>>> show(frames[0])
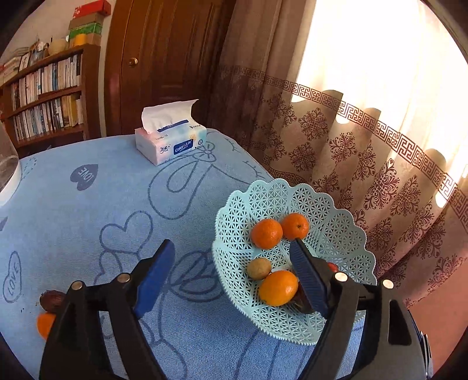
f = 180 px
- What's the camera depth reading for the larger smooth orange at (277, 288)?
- 155 millimeters
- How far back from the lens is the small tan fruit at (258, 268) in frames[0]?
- 181 millimeters
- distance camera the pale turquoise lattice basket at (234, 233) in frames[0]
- 210 millimeters
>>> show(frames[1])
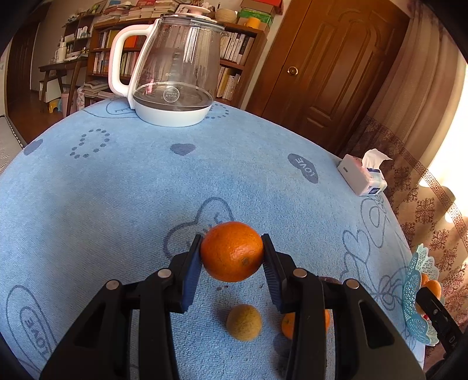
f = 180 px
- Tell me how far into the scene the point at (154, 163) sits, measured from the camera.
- 193 millimeters
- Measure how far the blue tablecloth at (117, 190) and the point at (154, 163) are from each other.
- 57 millimeters
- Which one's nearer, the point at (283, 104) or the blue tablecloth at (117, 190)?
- the blue tablecloth at (117, 190)
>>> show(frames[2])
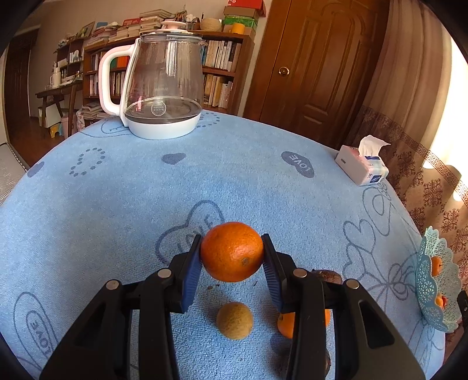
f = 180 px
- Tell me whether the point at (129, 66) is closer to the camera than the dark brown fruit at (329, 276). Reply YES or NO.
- NO
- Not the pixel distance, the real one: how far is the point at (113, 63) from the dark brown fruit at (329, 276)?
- 1910 millimeters
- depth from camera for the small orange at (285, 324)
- 98 millimeters
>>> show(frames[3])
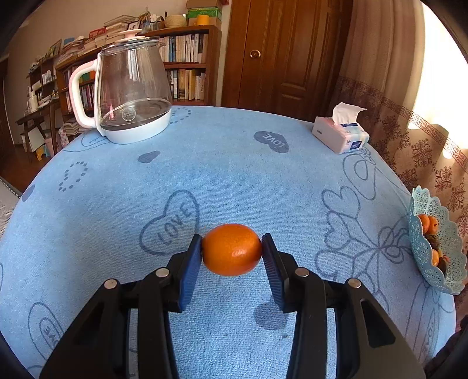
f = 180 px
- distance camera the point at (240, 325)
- 113 millimeters
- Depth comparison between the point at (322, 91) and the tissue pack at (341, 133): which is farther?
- the point at (322, 91)
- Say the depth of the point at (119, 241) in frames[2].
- 136 millimeters
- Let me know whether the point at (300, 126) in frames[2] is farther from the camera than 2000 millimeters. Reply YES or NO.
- NO
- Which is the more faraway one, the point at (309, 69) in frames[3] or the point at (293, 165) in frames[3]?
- the point at (309, 69) in frames[3]
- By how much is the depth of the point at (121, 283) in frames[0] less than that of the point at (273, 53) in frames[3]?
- 888 millimeters
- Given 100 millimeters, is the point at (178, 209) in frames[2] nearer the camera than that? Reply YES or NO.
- NO
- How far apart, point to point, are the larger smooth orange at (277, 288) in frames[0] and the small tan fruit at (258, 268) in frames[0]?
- 33 millimeters
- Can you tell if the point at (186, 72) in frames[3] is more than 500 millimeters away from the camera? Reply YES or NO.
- YES
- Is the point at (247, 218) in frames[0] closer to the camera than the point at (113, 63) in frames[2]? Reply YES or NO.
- YES
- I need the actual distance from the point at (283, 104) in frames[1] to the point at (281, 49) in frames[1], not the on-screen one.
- 423 millimeters
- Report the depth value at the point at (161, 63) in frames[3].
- 245 millimeters
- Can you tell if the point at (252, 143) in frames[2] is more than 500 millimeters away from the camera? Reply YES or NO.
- NO
